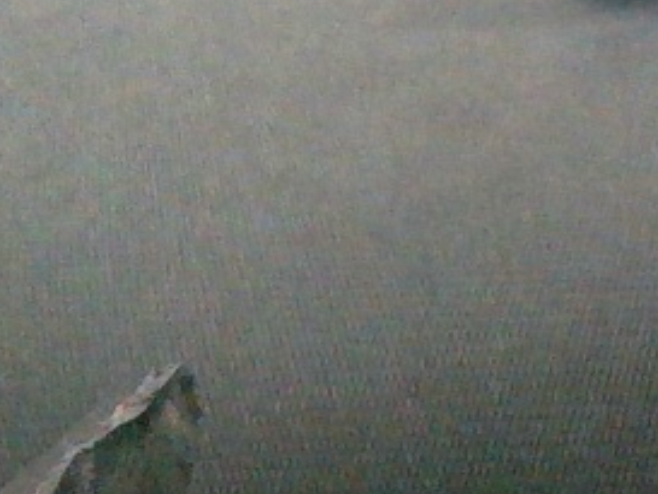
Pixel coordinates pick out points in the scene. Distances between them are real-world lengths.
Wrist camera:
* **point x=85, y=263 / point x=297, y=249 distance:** 4.4 centimetres
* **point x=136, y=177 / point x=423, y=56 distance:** 8.9 centimetres
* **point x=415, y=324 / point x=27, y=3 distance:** 21.1 centimetres
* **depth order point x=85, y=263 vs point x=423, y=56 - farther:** Point x=423, y=56
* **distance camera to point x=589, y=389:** 17.8 centimetres
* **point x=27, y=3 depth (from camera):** 34.2 centimetres
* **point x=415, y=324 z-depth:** 19.4 centimetres
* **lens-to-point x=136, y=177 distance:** 24.2 centimetres
